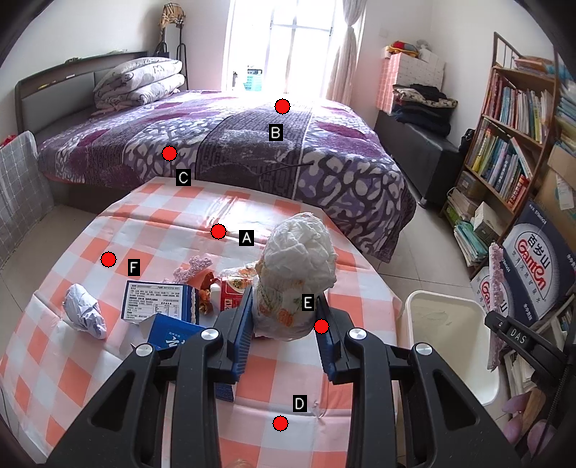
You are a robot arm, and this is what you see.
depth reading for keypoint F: 29.7 cm
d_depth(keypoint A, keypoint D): 19.2 cm
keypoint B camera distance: 96.4 cm
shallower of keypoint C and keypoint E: keypoint E
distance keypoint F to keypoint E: 38.2 cm
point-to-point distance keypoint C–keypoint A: 32.7 cm
